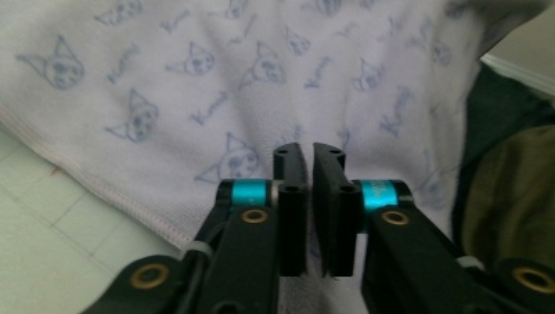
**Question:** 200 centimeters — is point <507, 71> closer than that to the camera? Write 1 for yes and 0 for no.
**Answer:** 1

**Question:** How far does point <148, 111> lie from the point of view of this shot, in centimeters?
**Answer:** around 14.5 centimeters

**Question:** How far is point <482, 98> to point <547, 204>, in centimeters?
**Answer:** around 12.5 centimeters

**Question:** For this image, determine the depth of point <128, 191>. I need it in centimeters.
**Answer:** around 11.9 centimeters

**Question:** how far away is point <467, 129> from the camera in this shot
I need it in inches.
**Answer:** around 11.6 inches

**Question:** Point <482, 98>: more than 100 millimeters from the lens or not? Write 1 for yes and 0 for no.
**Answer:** 1

